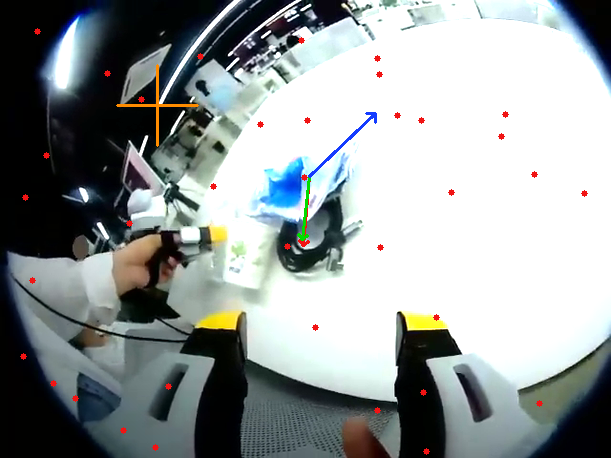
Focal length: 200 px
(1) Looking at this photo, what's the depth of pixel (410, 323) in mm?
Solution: 84
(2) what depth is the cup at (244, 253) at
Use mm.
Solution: 233
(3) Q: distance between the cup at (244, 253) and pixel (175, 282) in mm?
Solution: 461
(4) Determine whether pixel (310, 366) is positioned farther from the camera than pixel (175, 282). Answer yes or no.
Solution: No
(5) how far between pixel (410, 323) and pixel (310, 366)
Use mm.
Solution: 134
